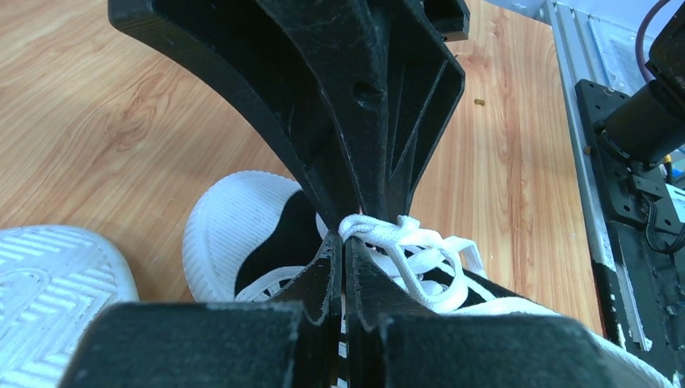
What lateral offset do the fingertips have to make up to be aligned with the metal cylinder near (645, 124) (cm)? right 27.4 cm
Say whether the shoe near (65, 274) is left of the gripper. (Y/N) Y
Advance the TCP 8 cm along its approach direction: would it remain short of the metal cylinder near (645, 124)? (Y/N) Y
